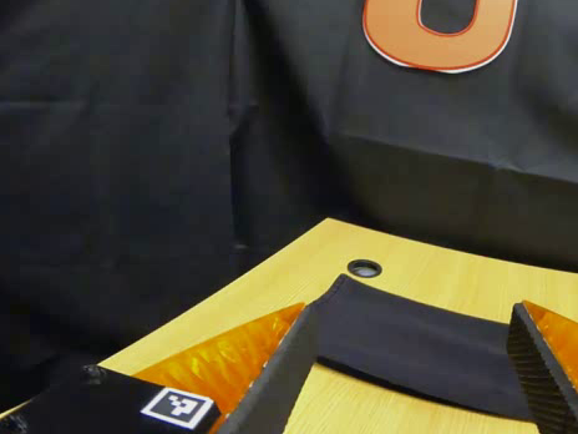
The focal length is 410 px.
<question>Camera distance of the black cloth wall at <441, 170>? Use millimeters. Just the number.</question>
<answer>576</answer>
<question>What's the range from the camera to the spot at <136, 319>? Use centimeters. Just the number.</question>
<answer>84.3</answer>
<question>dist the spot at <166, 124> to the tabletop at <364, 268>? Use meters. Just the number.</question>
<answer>0.466</answer>
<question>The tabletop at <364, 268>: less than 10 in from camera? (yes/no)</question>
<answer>no</answer>
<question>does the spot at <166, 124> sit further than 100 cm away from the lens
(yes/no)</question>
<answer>no</answer>
